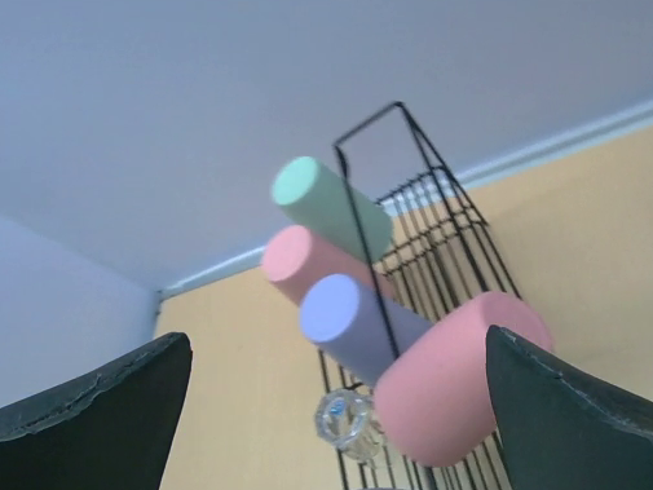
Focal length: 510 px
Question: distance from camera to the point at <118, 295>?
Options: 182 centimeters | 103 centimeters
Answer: 103 centimeters

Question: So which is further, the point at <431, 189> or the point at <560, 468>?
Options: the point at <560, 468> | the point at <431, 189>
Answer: the point at <431, 189>

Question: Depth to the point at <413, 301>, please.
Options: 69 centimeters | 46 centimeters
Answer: 69 centimeters

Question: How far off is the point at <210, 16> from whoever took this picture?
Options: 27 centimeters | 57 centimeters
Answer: 57 centimeters

